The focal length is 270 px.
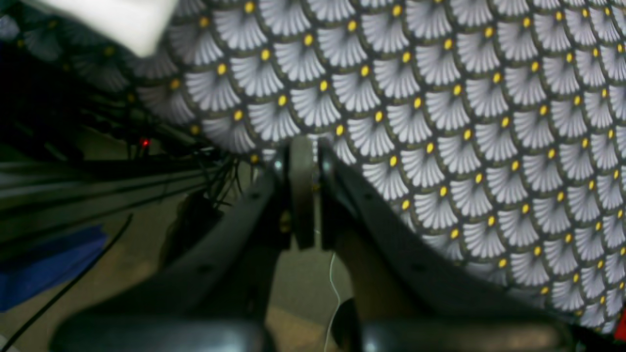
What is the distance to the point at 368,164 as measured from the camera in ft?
0.544

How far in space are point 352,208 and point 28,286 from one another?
0.988 ft

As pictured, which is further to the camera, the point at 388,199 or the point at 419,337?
the point at 388,199

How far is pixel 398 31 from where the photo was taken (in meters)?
0.161

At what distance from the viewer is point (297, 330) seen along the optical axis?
968mm

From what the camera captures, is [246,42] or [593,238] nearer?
[246,42]

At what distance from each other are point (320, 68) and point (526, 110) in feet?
0.448

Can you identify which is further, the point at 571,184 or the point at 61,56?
the point at 571,184

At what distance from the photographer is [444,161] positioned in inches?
6.72

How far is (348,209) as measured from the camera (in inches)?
3.28

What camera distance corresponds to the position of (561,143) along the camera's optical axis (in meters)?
0.176

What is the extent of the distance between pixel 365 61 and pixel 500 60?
8.7 centimetres

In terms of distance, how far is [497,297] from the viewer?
50 mm

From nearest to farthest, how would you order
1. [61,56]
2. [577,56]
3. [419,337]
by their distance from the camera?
1. [419,337]
2. [61,56]
3. [577,56]

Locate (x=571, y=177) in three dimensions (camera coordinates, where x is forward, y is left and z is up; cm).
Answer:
(17.8, -17.4, -0.1)

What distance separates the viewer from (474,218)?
175 millimetres

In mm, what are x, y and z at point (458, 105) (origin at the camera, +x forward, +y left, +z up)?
(168, -91, 45)

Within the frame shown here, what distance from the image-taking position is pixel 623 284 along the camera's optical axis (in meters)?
0.187

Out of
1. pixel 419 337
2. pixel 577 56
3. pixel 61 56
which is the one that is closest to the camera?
pixel 419 337

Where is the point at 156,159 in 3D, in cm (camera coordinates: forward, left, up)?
(46.1, 27.1, 2.9)

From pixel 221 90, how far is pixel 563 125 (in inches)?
8.66

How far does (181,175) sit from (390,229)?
503mm

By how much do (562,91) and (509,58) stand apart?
4.3 cm
